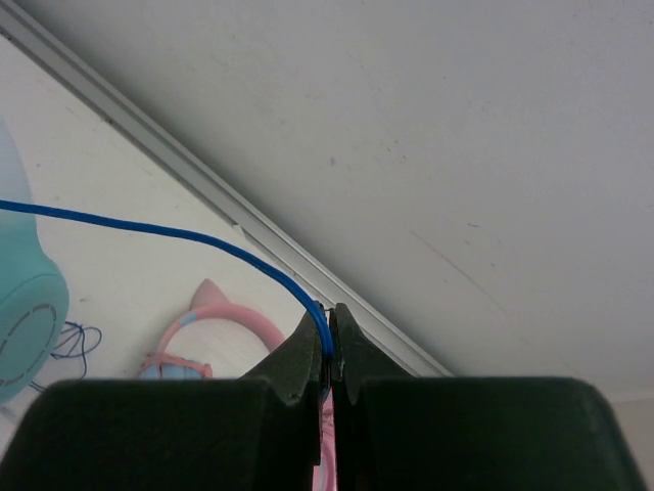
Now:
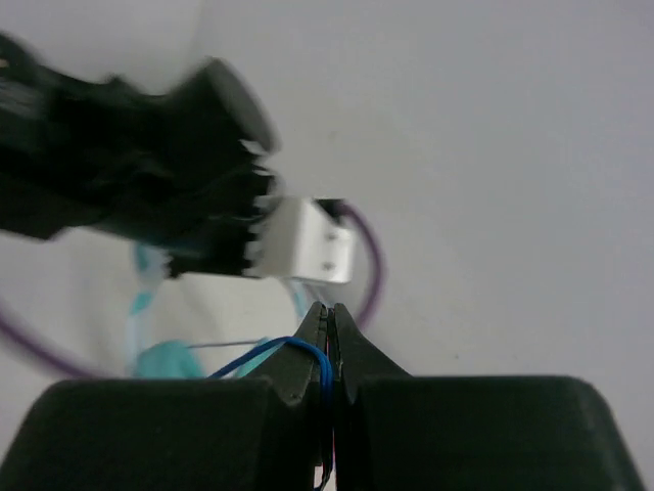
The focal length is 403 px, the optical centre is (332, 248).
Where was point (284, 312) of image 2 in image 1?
[110, 157]
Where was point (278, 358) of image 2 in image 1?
on the gripper
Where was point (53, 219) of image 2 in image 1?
moved
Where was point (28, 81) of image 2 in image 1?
moved
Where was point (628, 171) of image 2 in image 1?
out of view
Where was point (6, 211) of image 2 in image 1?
moved
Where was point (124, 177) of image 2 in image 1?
moved
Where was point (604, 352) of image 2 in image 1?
[503, 110]
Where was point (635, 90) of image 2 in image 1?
out of view
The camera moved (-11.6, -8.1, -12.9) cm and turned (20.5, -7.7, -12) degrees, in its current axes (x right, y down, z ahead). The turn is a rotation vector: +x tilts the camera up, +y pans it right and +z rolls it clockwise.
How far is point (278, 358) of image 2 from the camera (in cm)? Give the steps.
Same point in image 1: it moves with the camera, so can't triangulate
Depth by eye ≈ 9.1 cm
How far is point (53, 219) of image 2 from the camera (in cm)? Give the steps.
Same point in image 1: it moved, so can't triangulate
Depth by eye ≈ 18.8 cm
